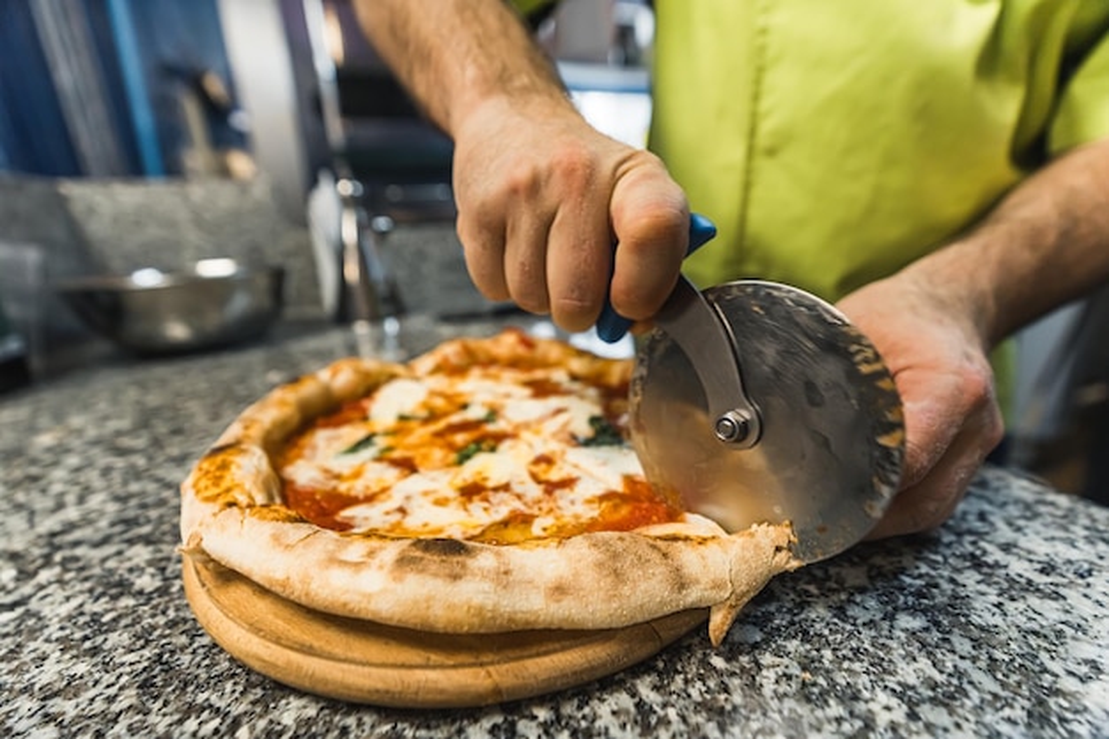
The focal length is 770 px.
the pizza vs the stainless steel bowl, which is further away The stainless steel bowl
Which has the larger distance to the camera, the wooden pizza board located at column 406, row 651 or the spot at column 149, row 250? The spot at column 149, row 250
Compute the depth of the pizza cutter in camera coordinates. Approximately 33.9 cm
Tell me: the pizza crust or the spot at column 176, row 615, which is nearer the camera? The pizza crust
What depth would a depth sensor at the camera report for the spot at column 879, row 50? Approximately 47.3 cm
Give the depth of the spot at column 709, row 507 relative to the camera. Approximately 36.4 cm
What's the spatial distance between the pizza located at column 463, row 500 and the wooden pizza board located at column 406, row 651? Approximately 11.3 cm
